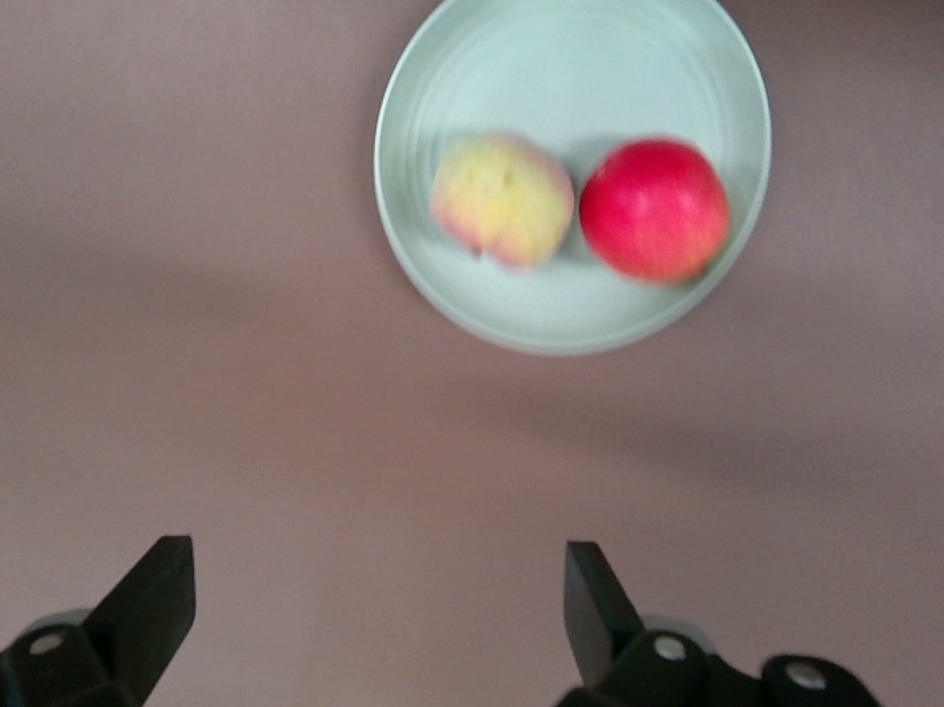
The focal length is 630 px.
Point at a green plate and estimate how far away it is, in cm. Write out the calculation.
Pixel: (569, 30)
Opposite edges: (374, 150), (771, 150)
Size in the image = 771 - 374 = 397 px
True size ~ 22.8 cm
Depth = focal length * true size / size in the image = 630 * 22.8 / 397 = 36.2 cm
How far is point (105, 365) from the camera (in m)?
0.453
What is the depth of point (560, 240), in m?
0.360
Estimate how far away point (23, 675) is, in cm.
9.9
